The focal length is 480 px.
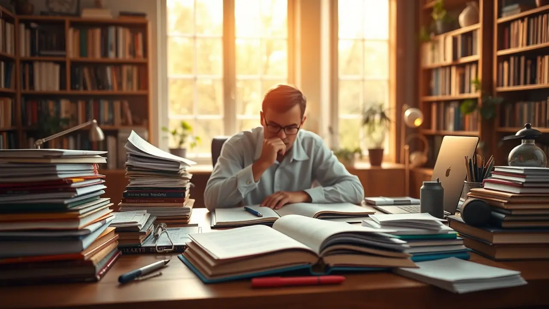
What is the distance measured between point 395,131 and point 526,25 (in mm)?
1518

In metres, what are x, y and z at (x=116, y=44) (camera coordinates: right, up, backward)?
(-1.32, 0.92, -4.00)

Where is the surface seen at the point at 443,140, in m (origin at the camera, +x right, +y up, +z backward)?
(0.66, 0.05, -1.86)

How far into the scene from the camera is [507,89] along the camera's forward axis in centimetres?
347

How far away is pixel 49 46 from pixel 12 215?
3.37m

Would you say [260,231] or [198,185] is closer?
[260,231]

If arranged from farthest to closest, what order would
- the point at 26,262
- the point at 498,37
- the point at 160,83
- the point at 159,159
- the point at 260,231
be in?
1. the point at 160,83
2. the point at 498,37
3. the point at 159,159
4. the point at 260,231
5. the point at 26,262

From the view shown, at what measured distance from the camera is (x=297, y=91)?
2.08 meters

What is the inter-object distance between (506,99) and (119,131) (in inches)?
122

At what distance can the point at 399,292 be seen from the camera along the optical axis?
0.93 m

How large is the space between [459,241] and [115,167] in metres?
3.39

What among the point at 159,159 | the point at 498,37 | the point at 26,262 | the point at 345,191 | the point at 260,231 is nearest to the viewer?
the point at 26,262

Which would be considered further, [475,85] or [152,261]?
[475,85]

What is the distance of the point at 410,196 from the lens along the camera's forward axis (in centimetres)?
421

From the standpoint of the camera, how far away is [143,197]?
1.56m

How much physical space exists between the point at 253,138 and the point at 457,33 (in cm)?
253

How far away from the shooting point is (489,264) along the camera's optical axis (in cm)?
108

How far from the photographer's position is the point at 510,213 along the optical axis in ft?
3.71

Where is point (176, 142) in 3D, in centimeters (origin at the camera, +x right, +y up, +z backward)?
(-89, 11, -433)

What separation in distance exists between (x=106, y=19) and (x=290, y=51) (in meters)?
1.67

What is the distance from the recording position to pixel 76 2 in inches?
157

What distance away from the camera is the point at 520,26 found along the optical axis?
3.34 m
